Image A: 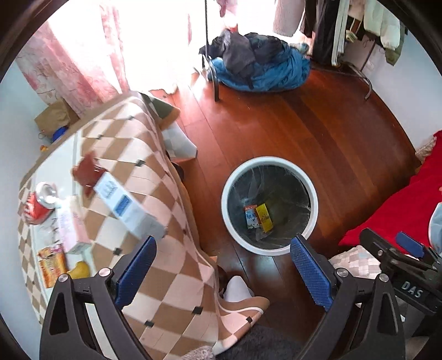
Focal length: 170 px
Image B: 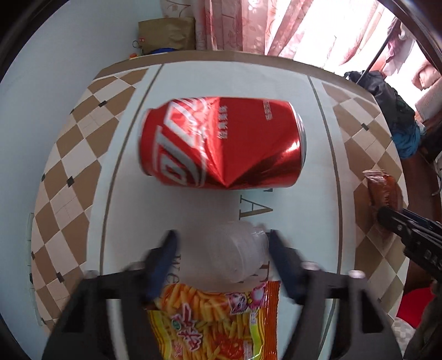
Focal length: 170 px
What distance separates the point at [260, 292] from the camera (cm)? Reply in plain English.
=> 10.1 centimeters.
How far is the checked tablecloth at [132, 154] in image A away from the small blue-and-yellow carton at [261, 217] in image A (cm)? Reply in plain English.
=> It's about 48.4 centimeters.
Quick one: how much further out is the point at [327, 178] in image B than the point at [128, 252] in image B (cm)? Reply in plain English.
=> 2.0 centimeters.
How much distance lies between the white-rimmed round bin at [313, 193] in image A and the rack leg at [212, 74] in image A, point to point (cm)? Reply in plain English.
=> Approximately 75.1 centimeters.
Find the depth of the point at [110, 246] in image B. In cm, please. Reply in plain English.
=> That's 12.0 centimeters.
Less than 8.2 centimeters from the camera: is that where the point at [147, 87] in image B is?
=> No.
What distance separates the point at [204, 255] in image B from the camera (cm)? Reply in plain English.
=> 12.1 centimeters from the camera.
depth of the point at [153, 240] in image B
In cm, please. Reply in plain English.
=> I'd say 12.4 centimeters.
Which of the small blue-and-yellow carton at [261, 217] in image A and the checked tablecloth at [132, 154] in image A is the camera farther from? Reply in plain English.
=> The small blue-and-yellow carton lies farther out.
